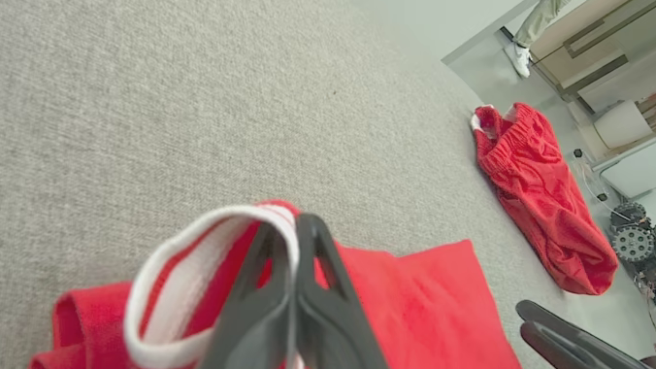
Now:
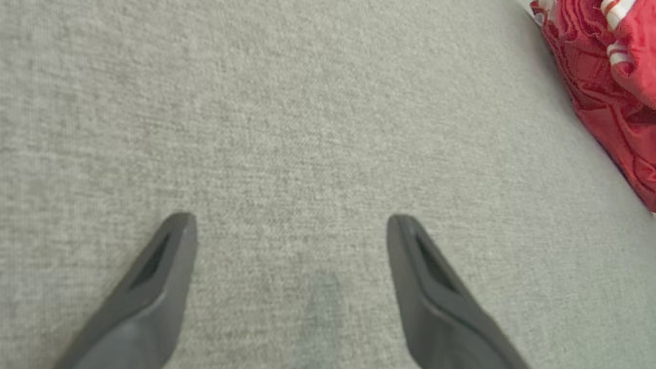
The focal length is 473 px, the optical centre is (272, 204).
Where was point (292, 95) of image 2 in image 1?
[260, 147]
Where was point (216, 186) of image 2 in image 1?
[203, 193]
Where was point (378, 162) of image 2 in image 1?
[314, 200]
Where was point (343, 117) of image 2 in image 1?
[293, 166]
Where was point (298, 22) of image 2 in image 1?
[272, 102]
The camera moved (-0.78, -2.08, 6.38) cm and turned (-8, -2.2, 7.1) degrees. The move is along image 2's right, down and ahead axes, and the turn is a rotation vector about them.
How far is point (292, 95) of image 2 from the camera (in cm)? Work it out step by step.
Match in image 1: (260, 147)
Lens distortion: small
Without the rotation = (260, 147) rotated by (8, 2.2, -7.1) degrees = (267, 79)
Parallax in x = 267 - 292 = -25 px
Pixels from centre = 267 - 272 = -5 px
Depth = (focal length * move right - pixels from centre * move ahead) / parallax = (473 * (-0.78) - (-5) * 6.38) / (-25) = (-368.94 - (-31.9)) / (-25) = -337.04 / (-25) = 13.5 cm
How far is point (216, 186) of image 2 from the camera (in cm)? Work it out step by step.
Match in image 1: (203, 193)
Lens distortion: small
Without the rotation = (203, 193) rotated by (8, 2.2, -7.1) degrees = (216, 134)
Parallax in y = 134 - 186 = -52 px
Pixels from centre = 134 - 204 = -70 px
Depth = (focal length * move down - pixels from centre * move ahead) / parallax = (473 * (-2.08) - (-70) * 6.38) / (-52) = (-983.84 - (-446.6)) / (-52) = -537.24 / (-52) = 10.3 cm
